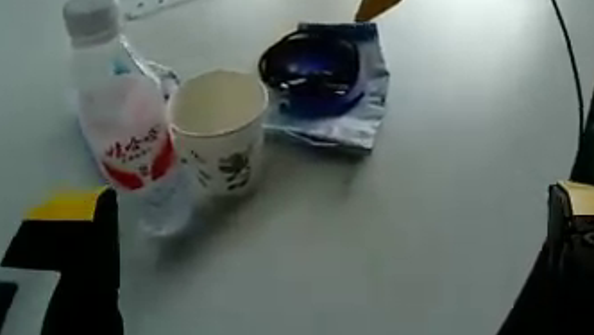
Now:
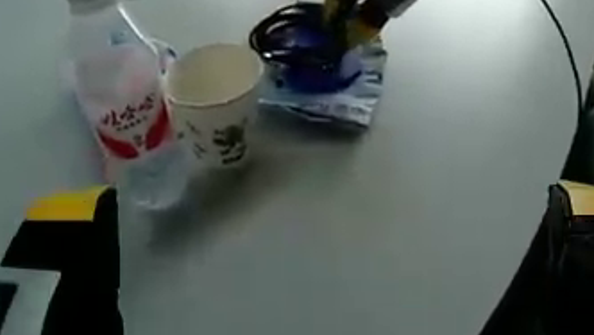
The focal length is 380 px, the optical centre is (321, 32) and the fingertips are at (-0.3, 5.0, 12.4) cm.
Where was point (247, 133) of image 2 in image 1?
[252, 159]
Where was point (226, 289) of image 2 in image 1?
[233, 312]
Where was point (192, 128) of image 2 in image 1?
[196, 156]
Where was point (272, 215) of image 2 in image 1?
[278, 240]
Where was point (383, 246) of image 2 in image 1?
[389, 267]
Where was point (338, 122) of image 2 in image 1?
[342, 146]
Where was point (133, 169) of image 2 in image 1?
[138, 198]
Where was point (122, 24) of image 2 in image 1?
[125, 55]
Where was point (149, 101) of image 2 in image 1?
[154, 133]
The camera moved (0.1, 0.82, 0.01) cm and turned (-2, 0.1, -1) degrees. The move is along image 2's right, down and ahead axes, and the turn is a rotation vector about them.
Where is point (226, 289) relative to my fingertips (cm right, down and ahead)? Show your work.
Same point in image 1: (233, 312)
Lens distortion: too large to triangulate
Estimated depth ≈ 19.1 cm
Right of the camera ≈ -5.9 cm
Down from the camera ≈ 15.9 cm
Offset = (right, down, depth) - fingertips = (-5.9, 15.9, 19.1) - (-0.3, 5.0, 12.4) = (-5.6, 10.9, 6.7) cm
Would the fingertips close on that exact spot? no
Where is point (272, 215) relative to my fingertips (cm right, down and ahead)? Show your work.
Same point in image 1: (278, 240)
Lens distortion: too large to triangulate
Estimated depth ≈ 24.4 cm
Right of the camera ≈ -3.4 cm
Down from the camera ≈ 12.9 cm
Offset = (right, down, depth) - fingertips = (-3.4, 12.9, 24.4) - (-0.3, 5.0, 12.4) = (-3.1, 7.9, 12.0) cm
Would the fingertips close on that exact spot? no
